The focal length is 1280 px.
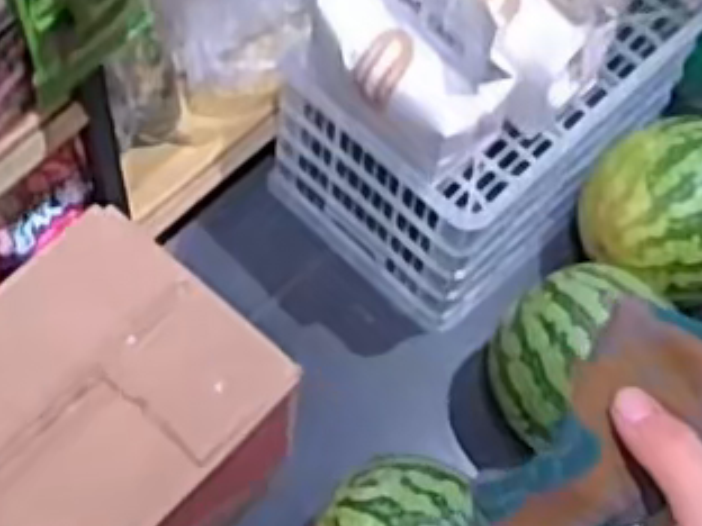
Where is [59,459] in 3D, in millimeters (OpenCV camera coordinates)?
(-328, 221, 1413)

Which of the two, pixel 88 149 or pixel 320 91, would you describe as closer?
pixel 88 149

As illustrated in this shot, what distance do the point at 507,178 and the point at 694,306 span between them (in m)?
0.359

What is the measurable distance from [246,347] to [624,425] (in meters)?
0.994

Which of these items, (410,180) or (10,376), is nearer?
(10,376)

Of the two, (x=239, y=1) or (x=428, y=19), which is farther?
(x=239, y=1)

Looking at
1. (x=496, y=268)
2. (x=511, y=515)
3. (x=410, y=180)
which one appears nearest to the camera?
(x=511, y=515)

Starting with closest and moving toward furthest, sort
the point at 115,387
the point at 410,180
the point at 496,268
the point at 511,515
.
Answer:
the point at 511,515
the point at 115,387
the point at 410,180
the point at 496,268

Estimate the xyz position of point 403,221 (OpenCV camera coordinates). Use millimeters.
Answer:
(70, -55, 1747)

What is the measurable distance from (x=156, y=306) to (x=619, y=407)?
1047 mm

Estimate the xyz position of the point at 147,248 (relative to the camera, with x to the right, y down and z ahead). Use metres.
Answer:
(-0.248, -0.018, 1.550)

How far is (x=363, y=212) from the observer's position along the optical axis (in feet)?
5.967

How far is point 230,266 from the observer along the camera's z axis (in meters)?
1.940

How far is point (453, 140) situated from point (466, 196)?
0.302ft

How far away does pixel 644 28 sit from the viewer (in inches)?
69.46

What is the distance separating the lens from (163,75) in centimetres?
179.3

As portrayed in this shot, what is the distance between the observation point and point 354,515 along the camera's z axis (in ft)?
5.021

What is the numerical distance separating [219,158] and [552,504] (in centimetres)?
136.1

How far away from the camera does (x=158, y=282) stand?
4.961 ft

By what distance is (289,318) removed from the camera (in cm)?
193.0

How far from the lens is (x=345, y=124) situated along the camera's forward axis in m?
1.698

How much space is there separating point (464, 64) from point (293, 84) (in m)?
0.377

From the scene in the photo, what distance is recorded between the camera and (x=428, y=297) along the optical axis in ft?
6.063
